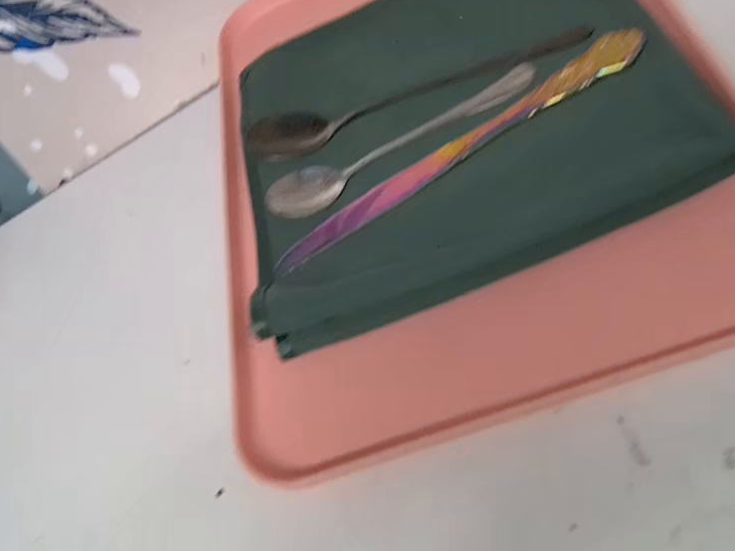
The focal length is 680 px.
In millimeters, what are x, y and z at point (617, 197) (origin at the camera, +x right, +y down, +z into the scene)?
(116, -33, 327)

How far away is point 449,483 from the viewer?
0.29 metres

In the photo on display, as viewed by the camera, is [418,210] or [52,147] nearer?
[418,210]

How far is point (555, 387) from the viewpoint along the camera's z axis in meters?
0.29

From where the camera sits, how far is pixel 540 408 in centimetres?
29.8

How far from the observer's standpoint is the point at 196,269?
42.8cm

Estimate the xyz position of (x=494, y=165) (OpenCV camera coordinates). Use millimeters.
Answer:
(67, -54, 373)

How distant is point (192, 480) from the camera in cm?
34.1

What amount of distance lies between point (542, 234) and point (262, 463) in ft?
0.56

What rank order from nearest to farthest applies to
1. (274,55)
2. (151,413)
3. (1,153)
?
(151,413) < (274,55) < (1,153)

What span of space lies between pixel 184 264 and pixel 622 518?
11.49 inches

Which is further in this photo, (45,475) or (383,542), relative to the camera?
(45,475)

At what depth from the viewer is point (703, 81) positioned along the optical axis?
0.35 metres

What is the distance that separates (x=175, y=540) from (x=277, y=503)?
0.186 ft

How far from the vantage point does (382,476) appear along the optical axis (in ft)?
1.01

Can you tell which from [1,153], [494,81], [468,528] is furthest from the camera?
[1,153]

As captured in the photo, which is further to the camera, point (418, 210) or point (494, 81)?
point (494, 81)

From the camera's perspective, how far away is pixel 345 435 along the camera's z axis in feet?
1.05

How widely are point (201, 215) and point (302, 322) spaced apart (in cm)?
14.7

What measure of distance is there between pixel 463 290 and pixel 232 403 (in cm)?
13.4

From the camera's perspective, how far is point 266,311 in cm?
34.8

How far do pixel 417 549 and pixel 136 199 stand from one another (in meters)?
0.33

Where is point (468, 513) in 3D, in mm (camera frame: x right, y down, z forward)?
(42, 94, 284)
